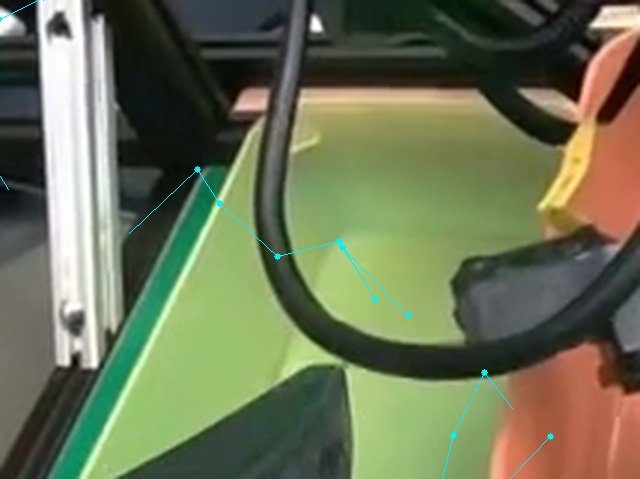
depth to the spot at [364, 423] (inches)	13.9
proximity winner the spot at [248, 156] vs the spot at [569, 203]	spot at [569, 203]
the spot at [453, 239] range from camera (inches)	15.3
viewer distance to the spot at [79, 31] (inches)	15.7
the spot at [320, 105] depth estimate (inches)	15.0
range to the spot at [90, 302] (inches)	16.1
